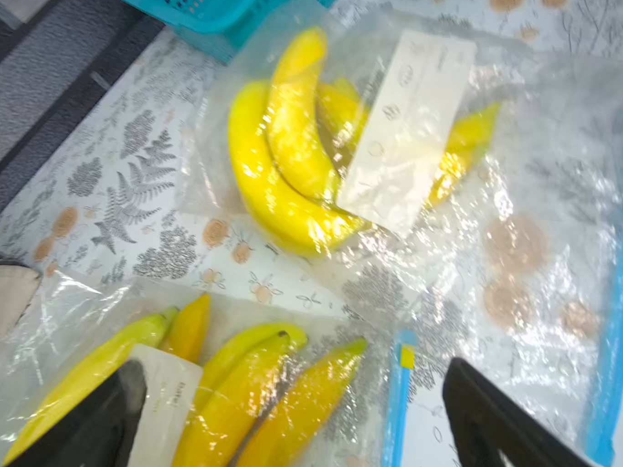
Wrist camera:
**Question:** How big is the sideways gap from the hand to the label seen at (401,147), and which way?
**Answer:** 7.5 cm to the right.

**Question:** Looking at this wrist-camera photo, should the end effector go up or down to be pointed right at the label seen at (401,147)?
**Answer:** Up.

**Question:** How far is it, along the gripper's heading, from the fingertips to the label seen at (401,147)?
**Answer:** 13.5 cm.

